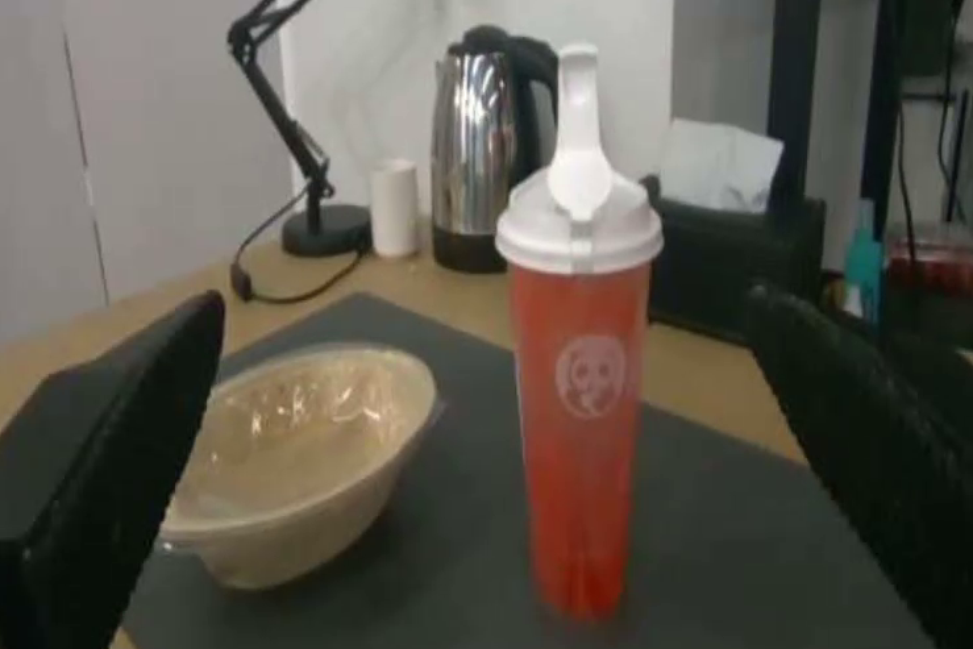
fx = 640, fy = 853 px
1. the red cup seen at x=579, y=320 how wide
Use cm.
approx. 6.2 centimeters
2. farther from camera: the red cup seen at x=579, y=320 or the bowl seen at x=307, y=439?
the bowl
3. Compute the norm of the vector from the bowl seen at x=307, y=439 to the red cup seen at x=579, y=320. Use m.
approx. 0.255 meters
